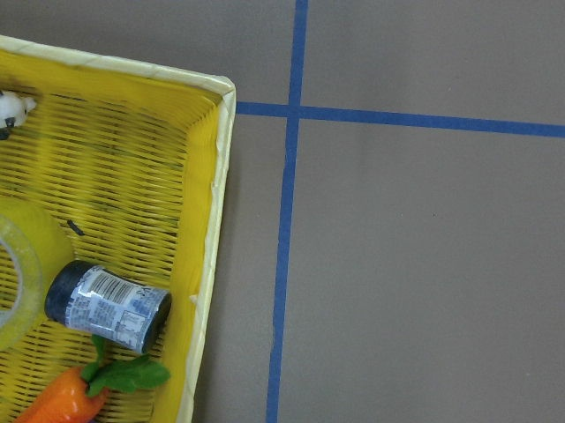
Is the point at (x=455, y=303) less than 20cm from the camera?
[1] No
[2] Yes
[1] No
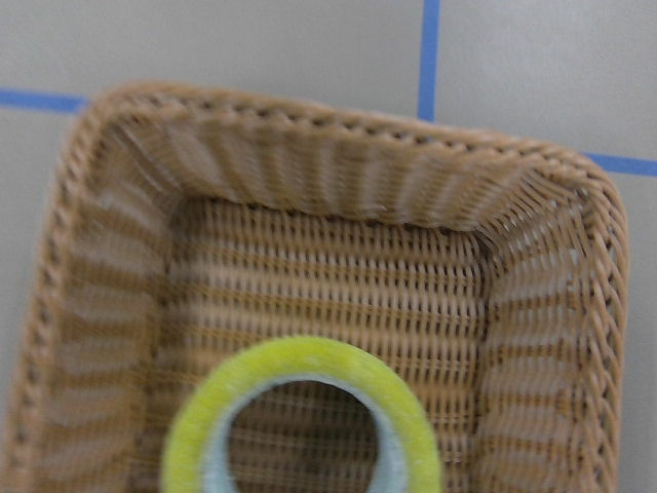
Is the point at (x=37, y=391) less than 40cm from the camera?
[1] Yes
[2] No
[1] Yes
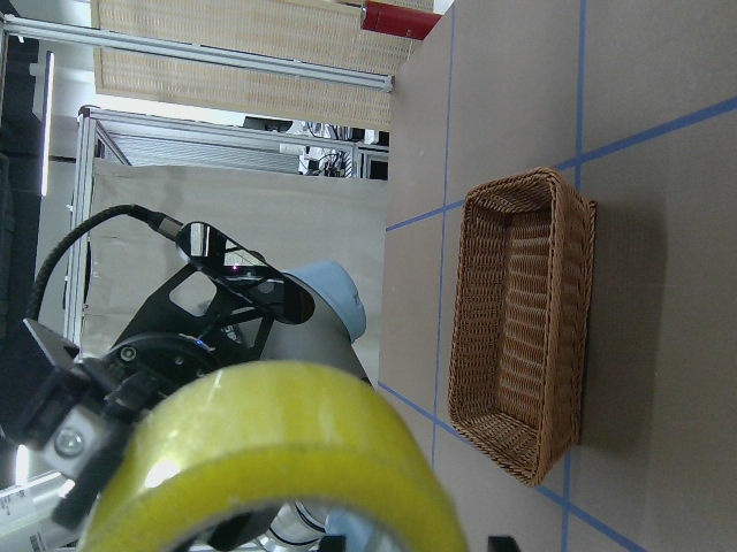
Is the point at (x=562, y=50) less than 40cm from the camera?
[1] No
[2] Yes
[1] No
